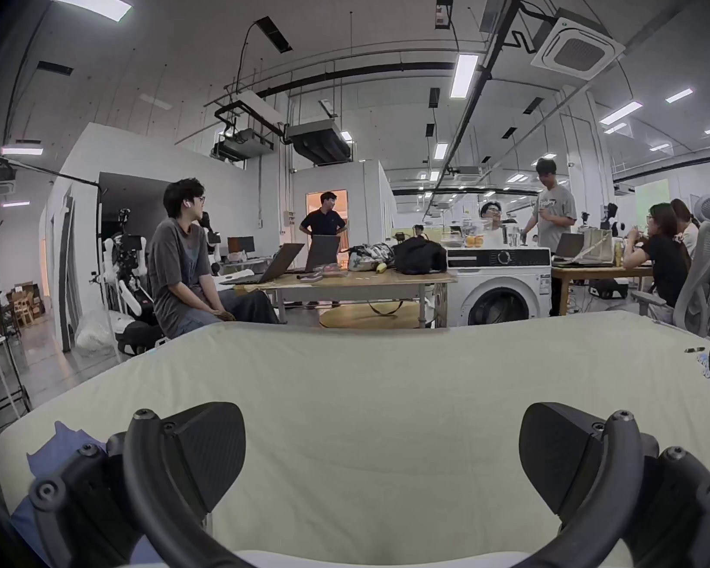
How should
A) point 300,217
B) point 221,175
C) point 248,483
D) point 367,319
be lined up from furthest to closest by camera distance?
point 300,217 → point 221,175 → point 367,319 → point 248,483

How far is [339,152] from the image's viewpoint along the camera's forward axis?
17.641ft

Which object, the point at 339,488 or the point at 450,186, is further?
the point at 450,186

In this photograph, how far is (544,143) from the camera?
5141 mm

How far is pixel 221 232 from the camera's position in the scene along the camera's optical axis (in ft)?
15.716

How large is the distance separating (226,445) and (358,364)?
56.0cm

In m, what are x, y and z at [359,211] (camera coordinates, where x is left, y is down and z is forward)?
(-0.097, -1.819, 6.058)

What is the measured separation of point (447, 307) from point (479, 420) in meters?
0.860

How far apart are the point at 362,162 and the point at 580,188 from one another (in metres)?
5.699

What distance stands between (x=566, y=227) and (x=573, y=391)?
2.037 meters

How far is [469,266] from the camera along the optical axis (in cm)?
110.2

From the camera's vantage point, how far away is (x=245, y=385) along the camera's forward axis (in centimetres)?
50.5

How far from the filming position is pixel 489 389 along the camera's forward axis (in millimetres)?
423

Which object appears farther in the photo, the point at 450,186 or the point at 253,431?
the point at 450,186

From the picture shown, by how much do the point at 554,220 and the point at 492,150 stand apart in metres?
7.313

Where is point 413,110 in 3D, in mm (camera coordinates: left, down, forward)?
(-1612, -5149, 5972)

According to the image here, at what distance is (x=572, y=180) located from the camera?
430.5cm

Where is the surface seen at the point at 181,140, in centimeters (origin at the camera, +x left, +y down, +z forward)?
(418.6, -331.8, 427.3)

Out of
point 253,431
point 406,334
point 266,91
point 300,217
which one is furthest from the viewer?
point 300,217

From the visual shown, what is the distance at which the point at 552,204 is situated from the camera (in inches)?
66.13

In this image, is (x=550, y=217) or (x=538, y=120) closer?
(x=550, y=217)

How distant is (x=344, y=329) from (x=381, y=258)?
0.534 metres

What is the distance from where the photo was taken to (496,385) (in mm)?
435
